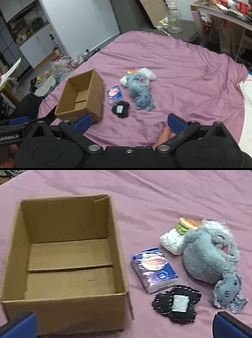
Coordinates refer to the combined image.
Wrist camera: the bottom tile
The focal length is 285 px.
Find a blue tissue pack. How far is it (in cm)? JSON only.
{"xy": [155, 270], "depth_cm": 43.3}
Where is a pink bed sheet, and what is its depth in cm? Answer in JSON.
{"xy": [167, 176], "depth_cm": 66.4}
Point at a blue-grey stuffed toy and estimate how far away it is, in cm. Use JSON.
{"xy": [209, 256], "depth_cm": 41.7}
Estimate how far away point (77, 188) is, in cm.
60.3
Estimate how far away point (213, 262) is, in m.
0.413
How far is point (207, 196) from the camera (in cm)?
63.0
